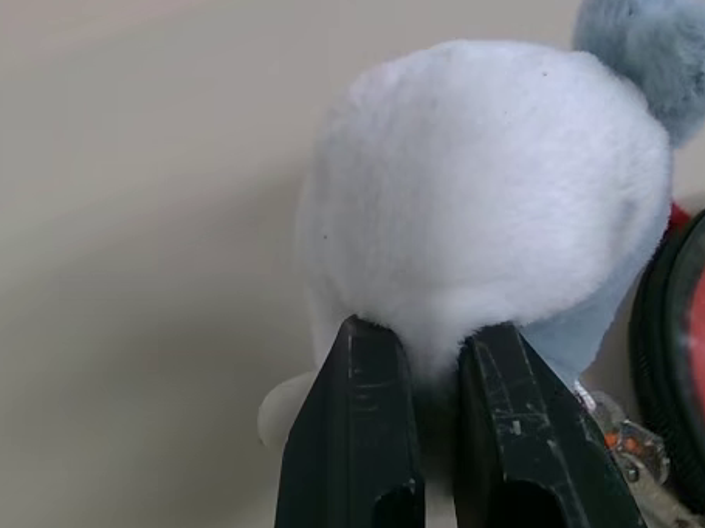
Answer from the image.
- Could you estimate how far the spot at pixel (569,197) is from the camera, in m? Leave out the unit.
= 0.080
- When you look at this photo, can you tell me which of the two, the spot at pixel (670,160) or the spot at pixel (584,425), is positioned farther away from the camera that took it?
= spot at pixel (670,160)
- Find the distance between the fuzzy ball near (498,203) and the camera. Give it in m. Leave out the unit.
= 0.076
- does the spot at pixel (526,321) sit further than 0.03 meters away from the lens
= yes
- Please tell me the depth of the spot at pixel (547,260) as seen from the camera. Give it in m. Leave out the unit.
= 0.079
